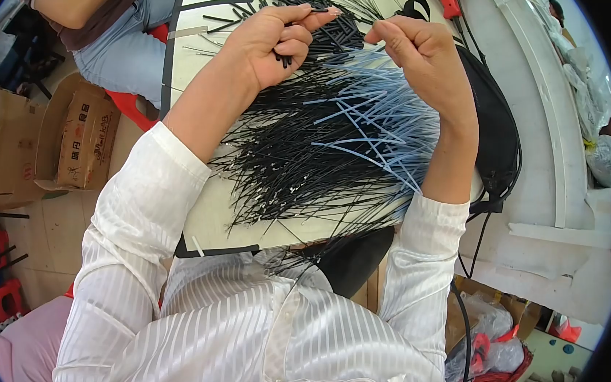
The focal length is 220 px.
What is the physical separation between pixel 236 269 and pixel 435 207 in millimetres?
296

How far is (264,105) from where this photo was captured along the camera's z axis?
0.770 feet

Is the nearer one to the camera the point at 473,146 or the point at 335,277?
the point at 473,146

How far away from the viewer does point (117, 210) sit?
0.501 ft

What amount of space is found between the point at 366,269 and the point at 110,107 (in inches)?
50.40

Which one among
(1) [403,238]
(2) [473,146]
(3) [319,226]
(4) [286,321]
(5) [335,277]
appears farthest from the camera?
(5) [335,277]

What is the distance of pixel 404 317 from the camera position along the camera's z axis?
0.716ft

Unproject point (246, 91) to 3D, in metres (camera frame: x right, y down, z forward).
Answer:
(-0.051, -0.087, 0.177)

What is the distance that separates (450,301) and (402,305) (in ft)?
2.980

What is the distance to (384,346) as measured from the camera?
174mm

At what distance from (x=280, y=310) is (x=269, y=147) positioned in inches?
6.61

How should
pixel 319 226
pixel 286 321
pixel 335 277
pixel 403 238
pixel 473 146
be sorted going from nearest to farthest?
pixel 473 146 → pixel 286 321 → pixel 319 226 → pixel 403 238 → pixel 335 277

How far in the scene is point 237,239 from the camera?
0.771 ft

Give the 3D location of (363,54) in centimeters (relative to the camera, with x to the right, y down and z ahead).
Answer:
(8.6, -19.4, 26.8)

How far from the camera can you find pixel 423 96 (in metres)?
0.164

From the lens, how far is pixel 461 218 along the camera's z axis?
0.213 meters

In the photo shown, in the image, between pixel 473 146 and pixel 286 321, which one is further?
pixel 286 321

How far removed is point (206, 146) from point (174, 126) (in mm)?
36

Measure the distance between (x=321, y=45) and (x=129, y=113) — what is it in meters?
0.708

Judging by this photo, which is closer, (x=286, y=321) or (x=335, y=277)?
(x=286, y=321)

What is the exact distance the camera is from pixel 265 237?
0.243 m

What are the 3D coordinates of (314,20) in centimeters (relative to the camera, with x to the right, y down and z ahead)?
(1.3, -18.1, 18.6)

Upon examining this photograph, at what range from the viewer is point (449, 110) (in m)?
0.154
